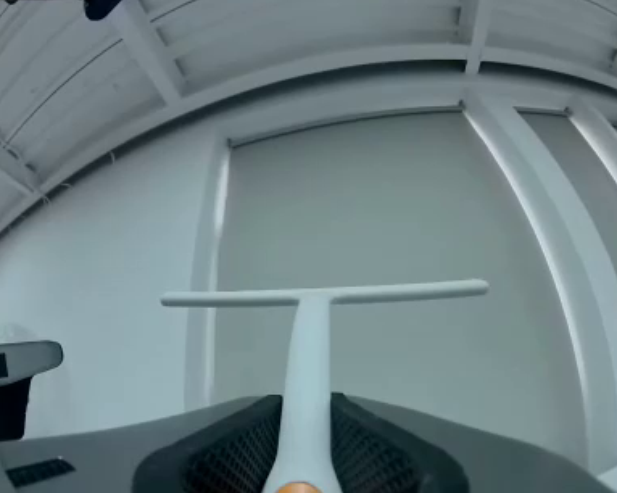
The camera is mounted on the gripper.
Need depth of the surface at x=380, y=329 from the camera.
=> 82.8cm
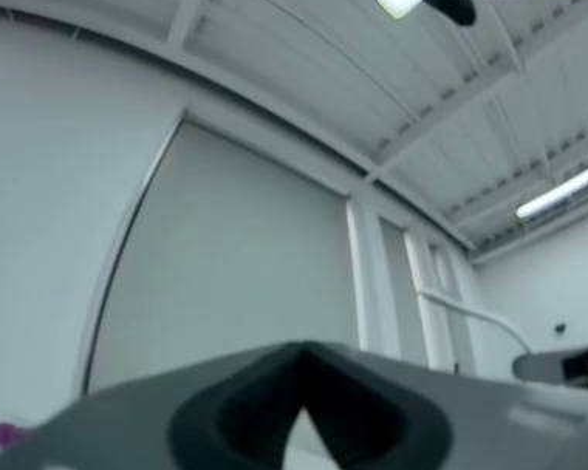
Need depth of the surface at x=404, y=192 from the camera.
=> 229.2cm
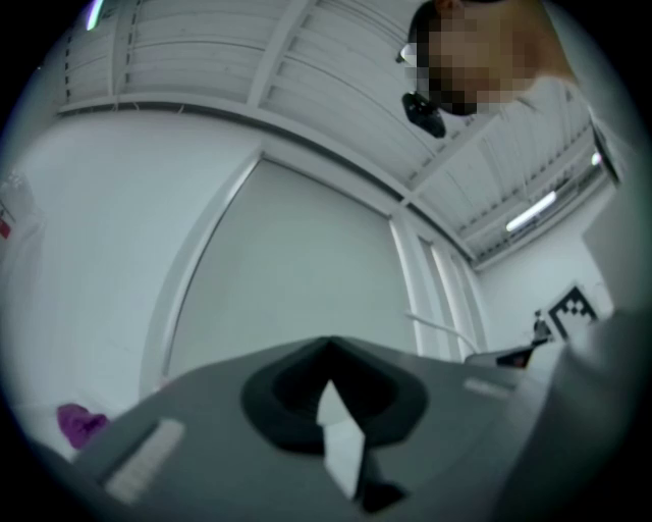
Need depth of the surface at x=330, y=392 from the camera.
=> 57.2cm
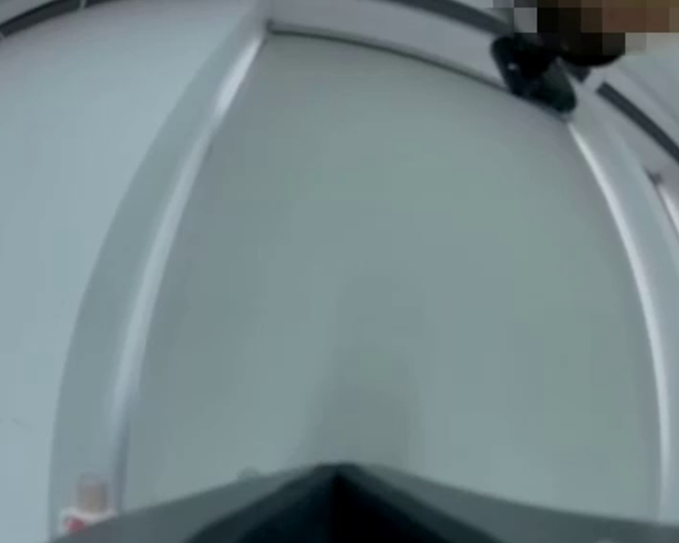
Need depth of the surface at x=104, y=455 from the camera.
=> 32.1cm
